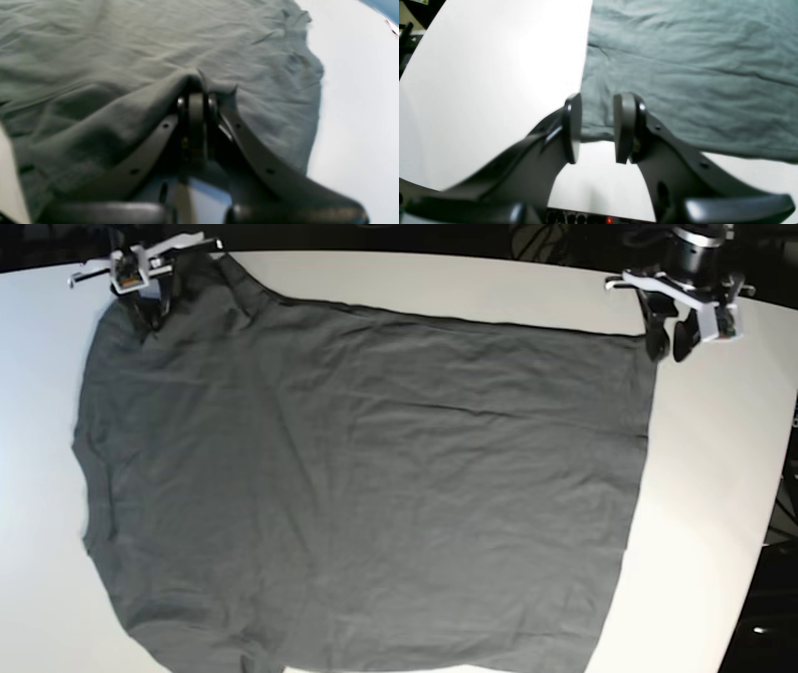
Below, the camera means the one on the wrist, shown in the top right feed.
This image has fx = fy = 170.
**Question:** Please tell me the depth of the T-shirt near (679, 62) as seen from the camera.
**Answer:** About 216 millimeters from the camera.

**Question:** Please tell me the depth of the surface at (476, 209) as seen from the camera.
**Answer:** About 40 millimeters from the camera.

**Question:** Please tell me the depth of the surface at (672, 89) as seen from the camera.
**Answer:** About 203 millimeters from the camera.

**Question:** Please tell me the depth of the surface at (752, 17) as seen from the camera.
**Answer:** About 247 millimeters from the camera.

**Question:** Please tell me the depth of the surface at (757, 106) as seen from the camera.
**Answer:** About 193 millimeters from the camera.

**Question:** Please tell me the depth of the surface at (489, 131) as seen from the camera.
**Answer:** About 187 millimeters from the camera.

